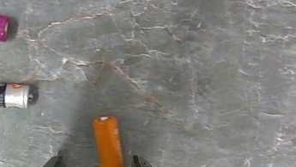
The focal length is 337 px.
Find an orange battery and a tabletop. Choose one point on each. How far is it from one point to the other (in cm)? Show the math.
Orange battery: at (111, 162), depth ≈ 15.1 cm
Tabletop: at (240, 45), depth ≈ 15.0 cm
Difference in the image plane ≈ 7.8 cm
Depth difference = 15.1 - 15.0 = 0.1 cm
Total distance = √(difference in the image plane² + depth difference²) = √(7.8² + 0.1²) = 7.8 cm
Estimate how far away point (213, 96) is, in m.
0.154
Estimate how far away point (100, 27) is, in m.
0.142
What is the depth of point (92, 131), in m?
0.152
